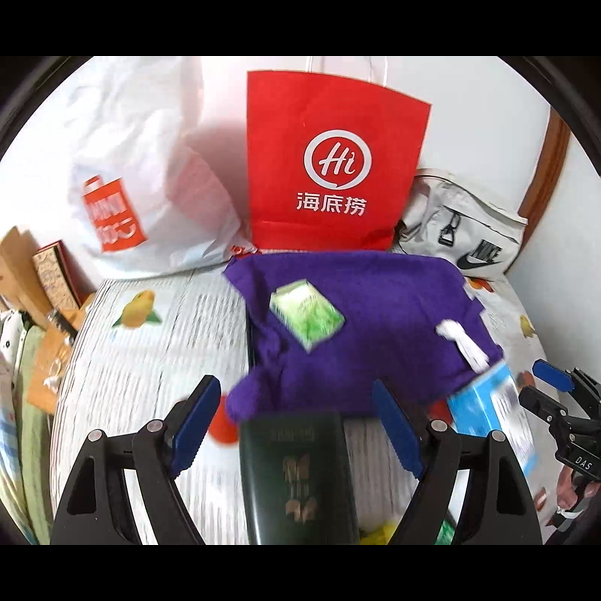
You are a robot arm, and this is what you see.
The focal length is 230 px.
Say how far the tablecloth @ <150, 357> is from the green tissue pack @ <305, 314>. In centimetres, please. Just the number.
19.0
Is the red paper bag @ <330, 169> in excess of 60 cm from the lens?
no
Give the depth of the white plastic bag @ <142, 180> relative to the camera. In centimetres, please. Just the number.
16.1
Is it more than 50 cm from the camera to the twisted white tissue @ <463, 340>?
no
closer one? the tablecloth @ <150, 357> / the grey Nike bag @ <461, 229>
tablecloth
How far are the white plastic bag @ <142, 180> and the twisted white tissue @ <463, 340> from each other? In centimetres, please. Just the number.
41.6
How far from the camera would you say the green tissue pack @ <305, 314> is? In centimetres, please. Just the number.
24.9
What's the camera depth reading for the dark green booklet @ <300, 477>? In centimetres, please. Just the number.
12.9
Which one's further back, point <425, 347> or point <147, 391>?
point <425, 347>
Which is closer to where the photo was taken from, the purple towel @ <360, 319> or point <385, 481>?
point <385, 481>
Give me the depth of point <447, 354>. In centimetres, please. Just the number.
25.6
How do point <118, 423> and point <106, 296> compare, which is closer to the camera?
point <118, 423>
